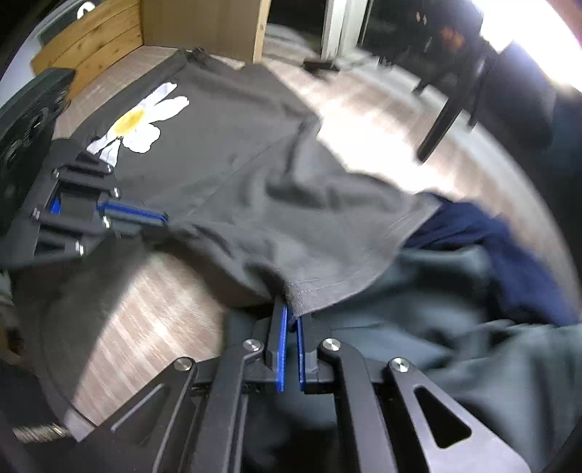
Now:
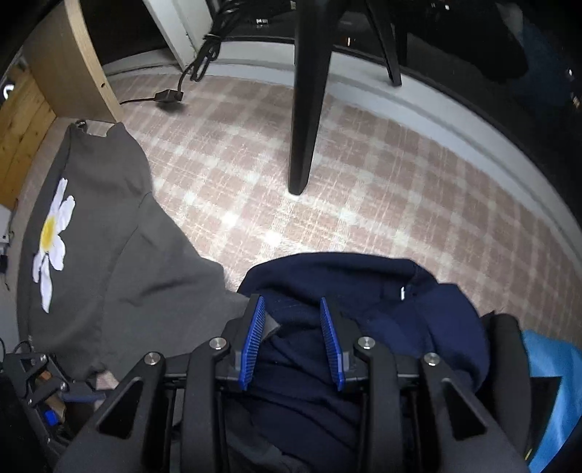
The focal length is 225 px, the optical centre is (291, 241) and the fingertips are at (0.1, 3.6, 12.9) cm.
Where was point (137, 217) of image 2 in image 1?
[296, 130]
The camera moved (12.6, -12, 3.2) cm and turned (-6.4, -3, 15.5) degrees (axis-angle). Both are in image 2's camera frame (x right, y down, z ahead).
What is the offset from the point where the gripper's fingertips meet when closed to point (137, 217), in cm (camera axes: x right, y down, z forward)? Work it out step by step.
In image 1: (296, 130)
Lens distortion: too large to triangulate
Estimated depth ≈ 17.5 cm
Right of the camera ≈ -14.5 cm
Down from the camera ≈ -2.3 cm
From the fingertips = (right, down, depth) − fingertips = (-14.5, -2.3, 17.5) − (0.1, 3.6, 12.9) = (-14.6, -5.9, 4.6) cm
Would closing now pinch that exact spot? no
